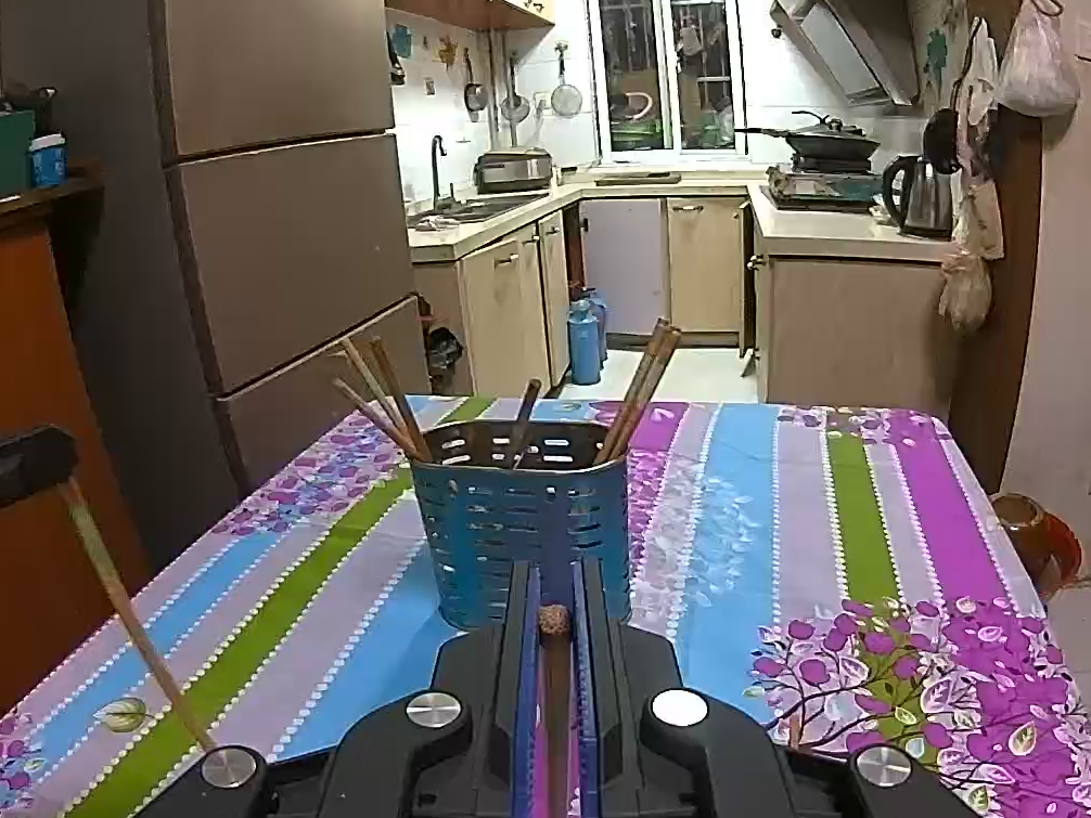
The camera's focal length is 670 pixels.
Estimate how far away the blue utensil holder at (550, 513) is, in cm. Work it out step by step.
Real span: about 13.9 cm
Edges: (425, 527), (626, 516)
Span in pixels = sqrt((626 - 425)^2 + (527 - 516)^2) = 201 px
Distance = focal length * real span / span in pixels = 670 * 13.9 / 201 = 46.3 cm
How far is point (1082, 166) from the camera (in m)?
0.97
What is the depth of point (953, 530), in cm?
51.5
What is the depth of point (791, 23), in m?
2.60
